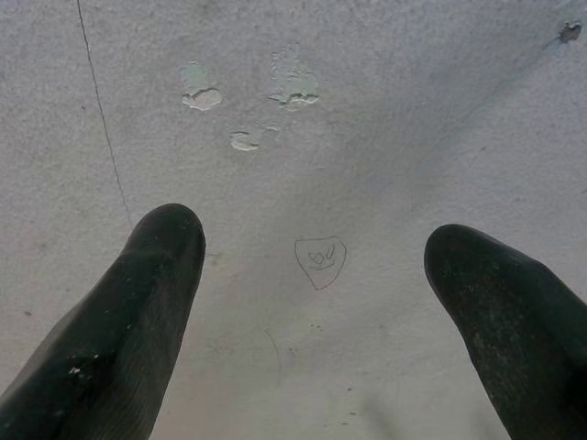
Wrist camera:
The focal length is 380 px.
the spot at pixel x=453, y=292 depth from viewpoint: 89 mm
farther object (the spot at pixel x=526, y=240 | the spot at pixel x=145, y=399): the spot at pixel x=526, y=240
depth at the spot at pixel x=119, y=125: 152 mm
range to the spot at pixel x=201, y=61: 140 mm
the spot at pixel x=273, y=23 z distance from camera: 133 mm
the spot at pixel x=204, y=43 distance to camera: 136 mm
